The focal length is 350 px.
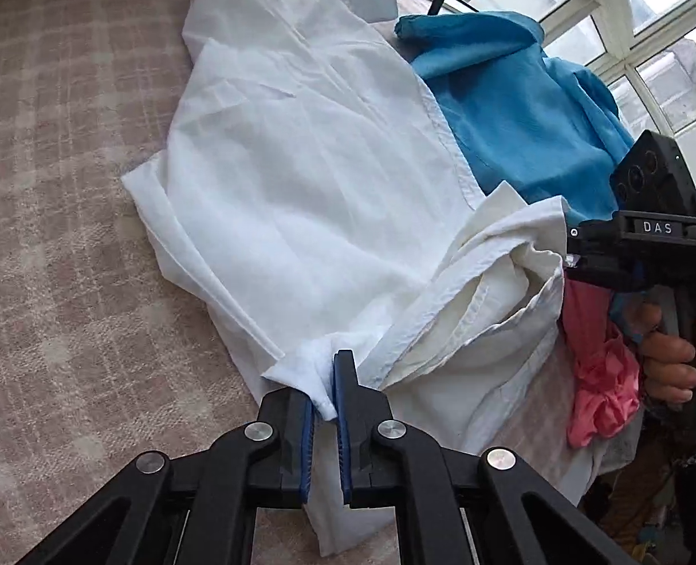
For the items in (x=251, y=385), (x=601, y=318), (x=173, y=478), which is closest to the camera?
(x=173, y=478)

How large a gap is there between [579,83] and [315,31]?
272mm

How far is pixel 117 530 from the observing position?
1.78 inches

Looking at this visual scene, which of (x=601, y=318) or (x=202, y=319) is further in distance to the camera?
(x=601, y=318)

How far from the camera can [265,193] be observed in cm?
13.7

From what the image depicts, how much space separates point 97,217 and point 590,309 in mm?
376

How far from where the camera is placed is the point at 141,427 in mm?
106

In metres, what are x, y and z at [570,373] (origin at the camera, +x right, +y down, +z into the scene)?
(0.221, 0.091, 0.291)

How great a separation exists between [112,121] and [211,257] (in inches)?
3.87

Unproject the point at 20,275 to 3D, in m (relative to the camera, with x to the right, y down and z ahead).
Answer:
(-0.126, -0.001, 0.093)

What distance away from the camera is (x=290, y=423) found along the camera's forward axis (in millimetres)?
83

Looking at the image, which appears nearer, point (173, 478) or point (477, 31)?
point (173, 478)

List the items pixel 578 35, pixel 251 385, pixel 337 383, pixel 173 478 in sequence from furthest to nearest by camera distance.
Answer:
1. pixel 578 35
2. pixel 251 385
3. pixel 337 383
4. pixel 173 478

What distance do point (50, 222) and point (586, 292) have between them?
15.33 inches

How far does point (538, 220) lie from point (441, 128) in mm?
134

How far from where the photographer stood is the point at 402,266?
15.9cm

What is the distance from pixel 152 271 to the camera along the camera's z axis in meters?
0.127

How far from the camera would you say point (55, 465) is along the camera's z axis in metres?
0.081

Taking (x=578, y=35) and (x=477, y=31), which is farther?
(x=578, y=35)

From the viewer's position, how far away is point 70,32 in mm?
123

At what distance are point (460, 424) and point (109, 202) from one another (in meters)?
0.187

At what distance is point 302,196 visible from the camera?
0.144m

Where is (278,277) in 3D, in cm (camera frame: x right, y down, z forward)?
(-2.5, -0.2, 12.6)
